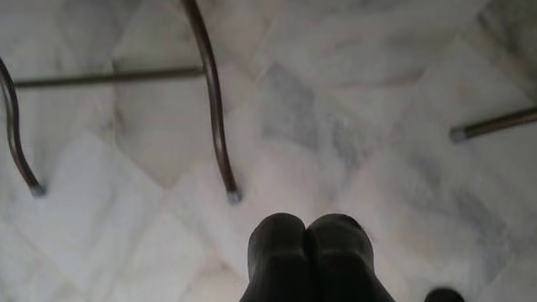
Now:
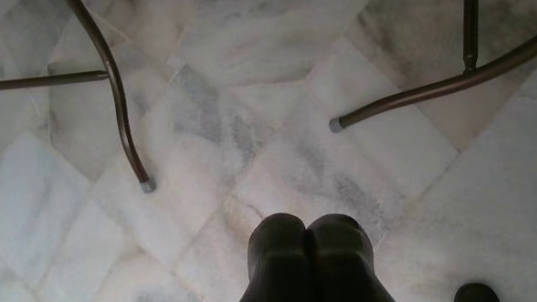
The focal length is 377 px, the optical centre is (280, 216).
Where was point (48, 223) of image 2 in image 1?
[114, 233]
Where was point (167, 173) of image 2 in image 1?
[255, 183]
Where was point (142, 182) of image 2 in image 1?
[229, 190]
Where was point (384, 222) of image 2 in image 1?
[511, 243]
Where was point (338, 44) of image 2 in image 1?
[454, 46]
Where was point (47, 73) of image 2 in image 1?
[111, 68]
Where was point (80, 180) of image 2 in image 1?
[152, 187]
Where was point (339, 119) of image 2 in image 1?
[462, 131]
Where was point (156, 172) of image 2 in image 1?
[242, 181]
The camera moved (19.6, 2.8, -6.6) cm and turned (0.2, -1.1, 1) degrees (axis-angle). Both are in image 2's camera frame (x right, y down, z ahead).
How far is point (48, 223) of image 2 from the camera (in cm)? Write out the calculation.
Same point in image 1: (114, 233)
Lens distortion: small
Without the rotation = (114, 233) rotated by (-0.2, 1.1, -1) degrees = (123, 237)
Shift in x = 123 - 48 = 75 px
Pixels from centre = 123 - 280 = -157 px
Depth = (focal length * move right - pixels from centre * move ahead) / shift = (377 * 19.6 - (-157) * (-6.6)) / 75 = (7389.2 - 1036.2) / 75 = 6353 / 75 = 84.7 cm
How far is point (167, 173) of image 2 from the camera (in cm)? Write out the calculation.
Same point in image 1: (255, 183)
Lens distortion: small
Without the rotation = (255, 183) rotated by (-0.2, 1.1, -1) degrees = (262, 185)
Shift in x = 262 - 167 = 95 px
Pixels from centre = 262 - 280 = -18 px
Depth = (focal length * move right - pixels from centre * move ahead) / shift = (377 * 19.6 - (-18) * (-6.6)) / 95 = (7389.2 - 118.8) / 95 = 7270.4 / 95 = 76.5 cm
